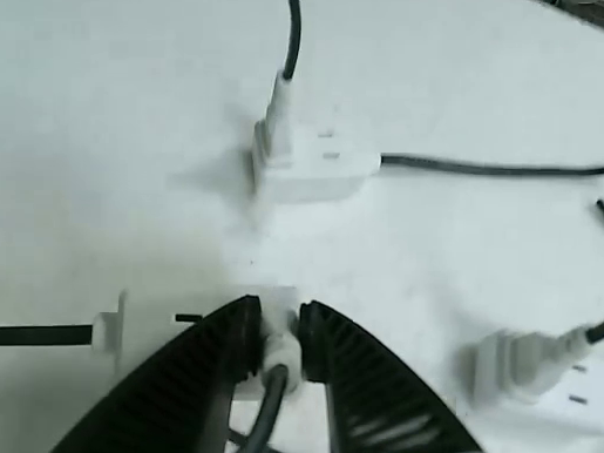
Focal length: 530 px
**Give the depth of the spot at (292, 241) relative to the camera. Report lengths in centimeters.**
22.1 centimeters

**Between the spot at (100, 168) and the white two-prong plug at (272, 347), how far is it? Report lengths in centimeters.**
14.0 centimeters

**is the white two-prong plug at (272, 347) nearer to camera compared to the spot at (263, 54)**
Yes

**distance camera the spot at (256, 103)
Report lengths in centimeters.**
25.1 centimeters

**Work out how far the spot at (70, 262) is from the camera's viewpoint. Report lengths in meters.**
0.204 meters

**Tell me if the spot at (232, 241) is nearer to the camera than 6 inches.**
No

